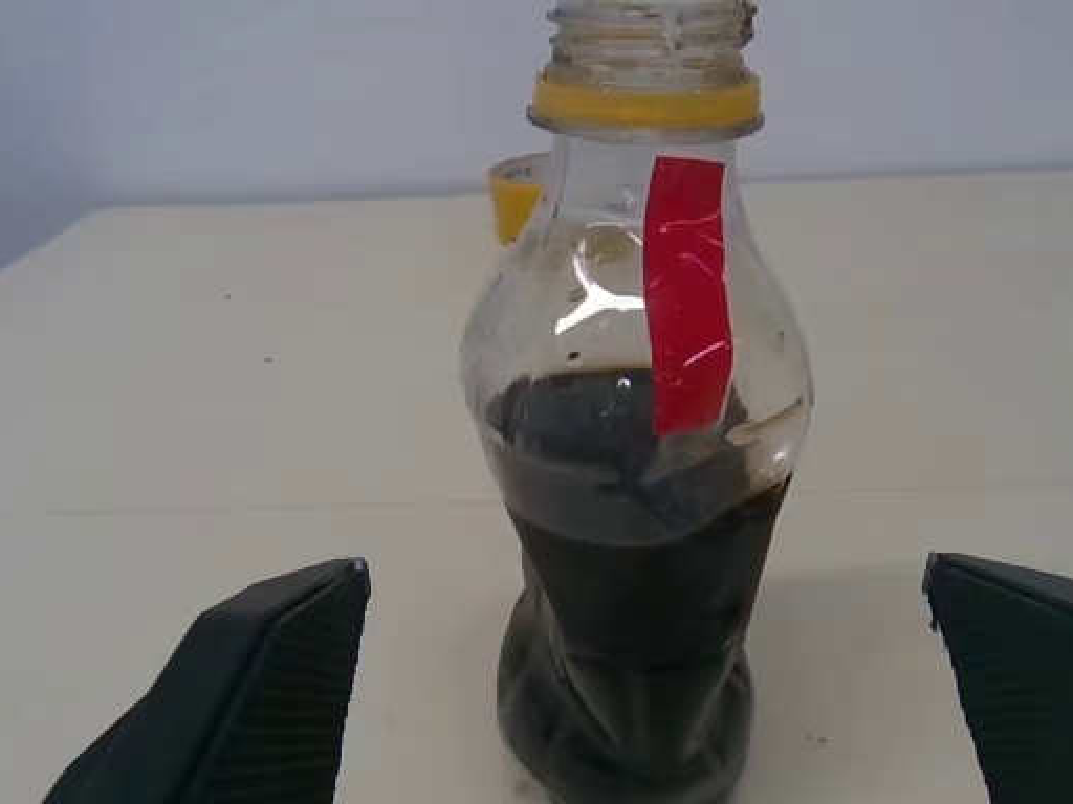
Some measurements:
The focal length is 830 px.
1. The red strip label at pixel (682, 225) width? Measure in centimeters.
1.1 cm
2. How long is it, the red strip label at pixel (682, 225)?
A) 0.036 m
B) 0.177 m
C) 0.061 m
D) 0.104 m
A) 0.036 m
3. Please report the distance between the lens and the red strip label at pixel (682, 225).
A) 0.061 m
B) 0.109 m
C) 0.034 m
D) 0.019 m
B) 0.109 m
